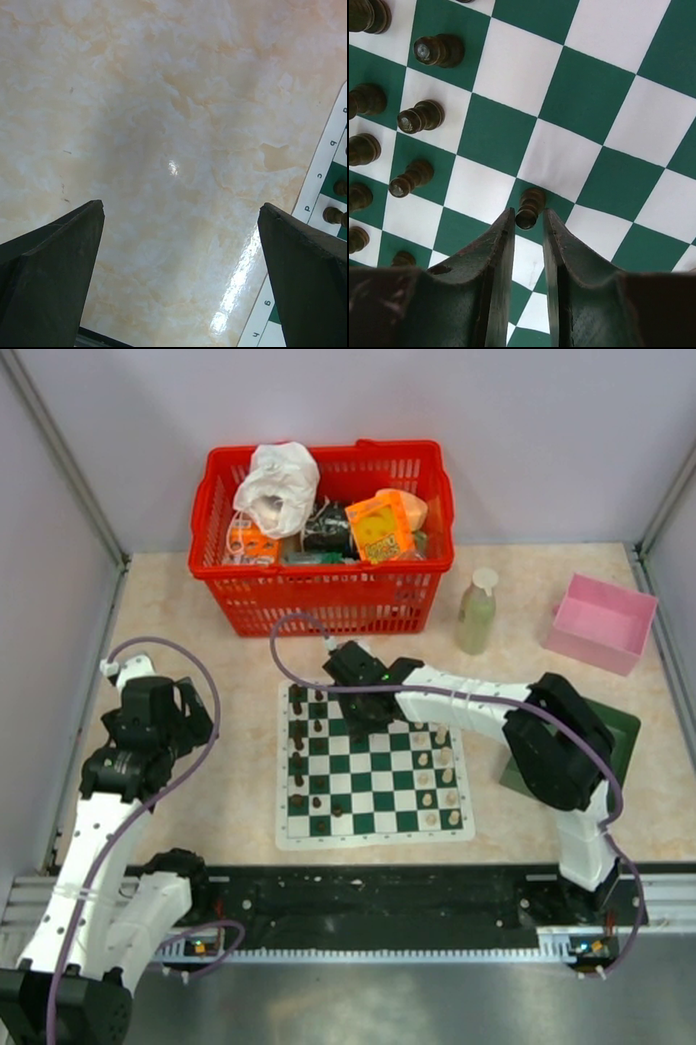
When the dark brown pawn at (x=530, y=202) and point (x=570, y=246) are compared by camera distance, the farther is the dark brown pawn at (x=530, y=202).
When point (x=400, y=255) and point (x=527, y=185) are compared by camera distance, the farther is point (x=400, y=255).
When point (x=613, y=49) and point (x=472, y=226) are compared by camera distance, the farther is point (x=472, y=226).
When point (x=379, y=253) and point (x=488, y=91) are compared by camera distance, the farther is point (x=379, y=253).
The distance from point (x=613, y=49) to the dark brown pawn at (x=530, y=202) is 9 cm.
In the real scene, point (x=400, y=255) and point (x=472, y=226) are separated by 6 cm, point to point.
